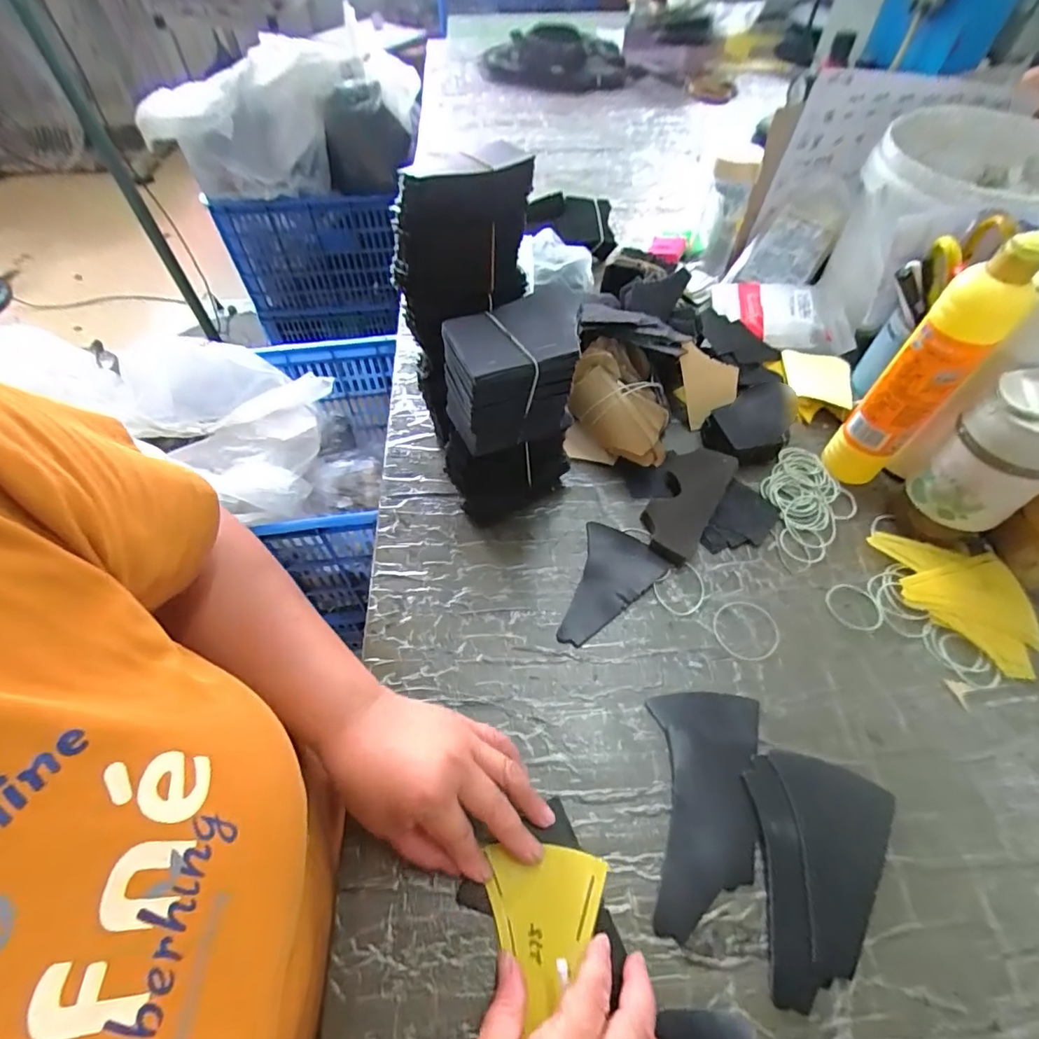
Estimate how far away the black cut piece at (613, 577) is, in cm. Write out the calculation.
Endpoints: (608, 526), (575, 647)
Actual size ≈ 11.5 cm
Apparent size = √((608 − 575)² + (647 − 526)²) = 125 px
Focal length ≈ 510 px
Distance = focal length × actual size ÷ apparent size = 510 × 11.5 ÷ 125 = 46.9 cm
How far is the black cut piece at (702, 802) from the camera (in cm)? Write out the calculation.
Endpoints: (676, 693), (684, 943)
Actual size ≈ 17.7 cm
Apparent size = √((684 − 676)² + (943 − 693)²) = 250 px
Distance = focal length × actual size ÷ apparent size = 510 × 17.7 ÷ 250 = 36.1 cm
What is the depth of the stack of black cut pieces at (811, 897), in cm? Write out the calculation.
Endpoints: (774, 750), (808, 1013)
Actual size ≈ 17.4 cm
Apparent size = √((808 − 774)² + (1013 − 750)²) = 265 px
Distance = focal length × actual size ÷ apparent size = 510 × 17.4 ÷ 265 = 33.5 cm
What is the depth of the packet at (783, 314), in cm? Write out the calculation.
Endpoints: (713, 310), (848, 322)
Actual size ≈ 17.1 cm
Apparent size = √((848 − 713)² + (322 − 310)²) = 136 px
Distance = focal length × actual size ÷ apparent size = 510 × 17.1 ÷ 136 = 64.1 cm
